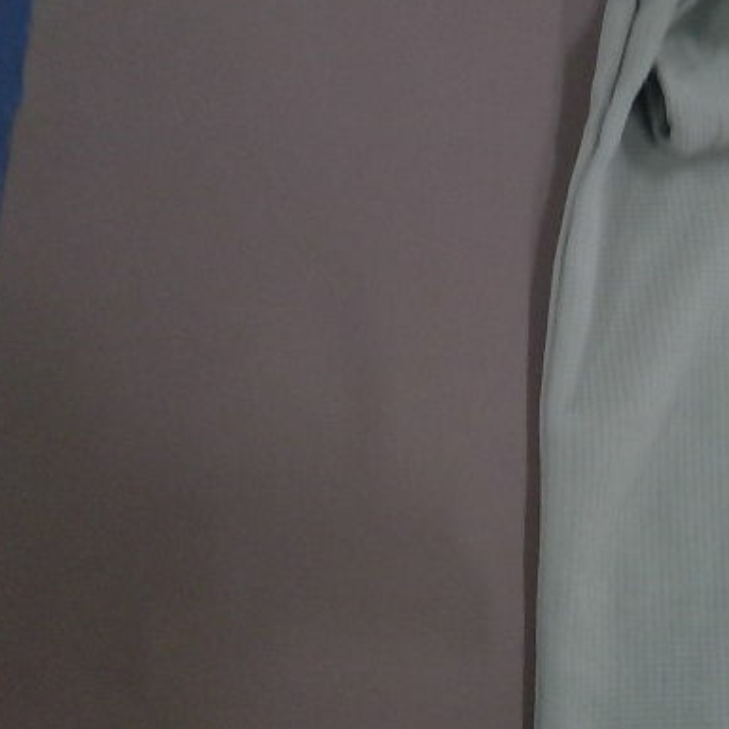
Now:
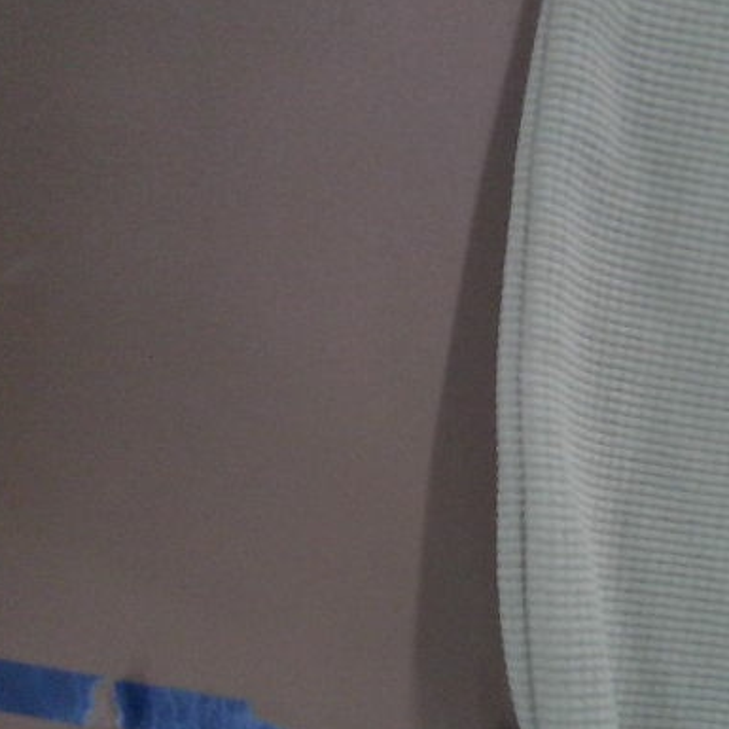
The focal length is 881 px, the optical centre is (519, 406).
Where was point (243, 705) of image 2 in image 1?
out of view
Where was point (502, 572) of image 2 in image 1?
out of view
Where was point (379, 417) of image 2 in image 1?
out of view
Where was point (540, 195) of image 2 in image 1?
out of view
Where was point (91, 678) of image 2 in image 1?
out of view
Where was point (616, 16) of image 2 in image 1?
out of view
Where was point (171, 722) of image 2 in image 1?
out of view
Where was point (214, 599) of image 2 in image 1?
out of view
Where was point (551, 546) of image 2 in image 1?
out of view
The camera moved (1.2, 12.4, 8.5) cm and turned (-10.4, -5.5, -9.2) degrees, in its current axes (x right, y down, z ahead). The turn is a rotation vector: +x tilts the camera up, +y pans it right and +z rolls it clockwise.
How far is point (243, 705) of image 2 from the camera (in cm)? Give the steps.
Match in image 1: out of view, so can't triangulate
Estimated depth ~ 16.5 cm
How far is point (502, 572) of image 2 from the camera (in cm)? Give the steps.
Match in image 1: out of view, so can't triangulate
Estimated depth ~ 15.9 cm
